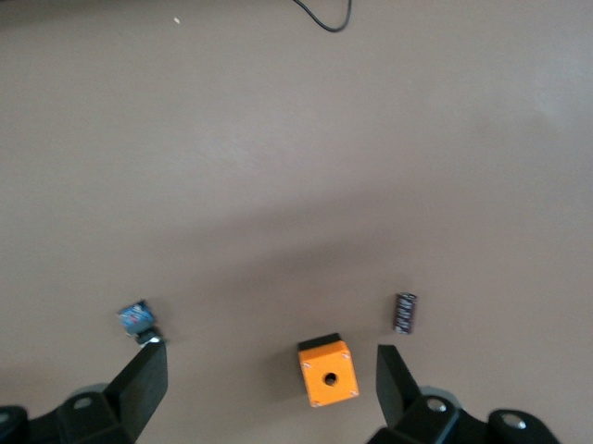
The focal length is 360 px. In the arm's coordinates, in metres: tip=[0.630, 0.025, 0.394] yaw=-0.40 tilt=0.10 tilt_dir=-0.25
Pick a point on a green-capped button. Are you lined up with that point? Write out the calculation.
Green-capped button: pixel (137, 321)
Going straight down, the gripper lands at: (265, 236)
Gap right in the image ≈ -0.190 m
Gap up in the image ≈ -0.118 m
Image right, in the arm's axes = (cos(yaw), sin(yaw)) = (cos(-0.40), sin(-0.40)) = (0.921, -0.389)
Image up, in the arm's axes = (-sin(yaw), cos(yaw)) = (0.389, 0.921)
Move = gap right · image right + gap up · image up = -0.190 · (0.921, -0.389) + (-0.118) · (0.389, 0.921) = (-0.221, -0.035) m
Target = tip + move = (0.630, 0.025) + (-0.221, -0.035) = (0.409, -0.010) m
Distance to move = √((-0.221)² + (-0.035)²) = 0.224 m
Lined up (within 0.02 m)? 0.224 ≥ 0.02, so no
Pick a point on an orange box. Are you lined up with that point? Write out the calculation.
Orange box: pixel (327, 373)
Going straight down, the gripper lands at: (265, 236)
Gap right in the image ≈ 0.087 m
Gap up in the image ≈ -0.200 m
Image right, in the arm's axes = (cos(yaw), sin(yaw)) = (cos(-0.40), sin(-0.40)) = (0.921, -0.389)
Image up, in the arm's axes = (-sin(yaw), cos(yaw)) = (0.389, 0.921)
Move = gap right · image right + gap up · image up = 0.087 · (0.921, -0.389) + (-0.200) · (0.389, 0.921) = (0.002, -0.218) m
Target = tip + move = (0.630, 0.025) + (0.002, -0.218) = (0.632, -0.193) m
Distance to move = √(0.002² + (-0.218)²) = 0.218 m
Lined up (within 0.02 m)? 0.218 ≥ 0.02, so no
